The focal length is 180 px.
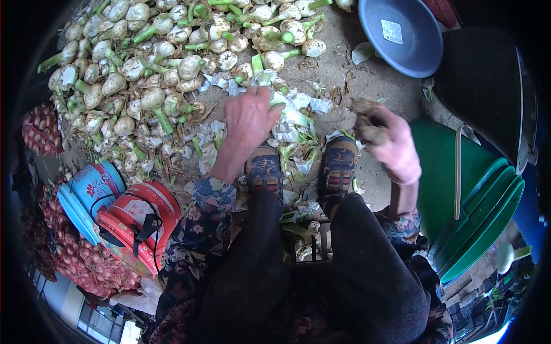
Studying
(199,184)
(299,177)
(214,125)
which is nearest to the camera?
(199,184)

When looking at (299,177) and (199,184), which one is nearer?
(199,184)

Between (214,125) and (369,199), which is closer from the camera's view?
(214,125)

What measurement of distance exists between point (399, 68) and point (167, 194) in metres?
0.706

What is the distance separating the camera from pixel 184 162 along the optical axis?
45.0cm

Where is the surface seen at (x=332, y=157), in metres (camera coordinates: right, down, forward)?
(0.128, -0.053, 0.407)

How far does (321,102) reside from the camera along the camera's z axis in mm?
347

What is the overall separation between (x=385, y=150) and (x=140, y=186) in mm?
603

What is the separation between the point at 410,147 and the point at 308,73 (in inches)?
10.34

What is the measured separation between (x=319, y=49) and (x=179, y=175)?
48.9cm

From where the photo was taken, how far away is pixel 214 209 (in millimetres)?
260

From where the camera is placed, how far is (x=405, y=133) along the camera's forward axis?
181 millimetres

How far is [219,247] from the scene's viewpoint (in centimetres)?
25.6

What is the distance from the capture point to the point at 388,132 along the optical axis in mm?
182

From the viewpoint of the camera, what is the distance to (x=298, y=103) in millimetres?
349

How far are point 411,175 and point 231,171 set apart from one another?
0.264 meters

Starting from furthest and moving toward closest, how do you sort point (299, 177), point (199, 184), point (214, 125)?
point (299, 177) > point (214, 125) > point (199, 184)

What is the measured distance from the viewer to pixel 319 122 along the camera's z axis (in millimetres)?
396

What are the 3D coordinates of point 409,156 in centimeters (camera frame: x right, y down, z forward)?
(16.8, -3.0, 18.2)

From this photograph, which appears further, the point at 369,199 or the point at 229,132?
the point at 369,199

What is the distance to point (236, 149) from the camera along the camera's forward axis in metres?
0.255

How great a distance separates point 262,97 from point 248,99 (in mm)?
23

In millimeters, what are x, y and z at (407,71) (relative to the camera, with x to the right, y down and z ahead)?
(261, -219, 235)
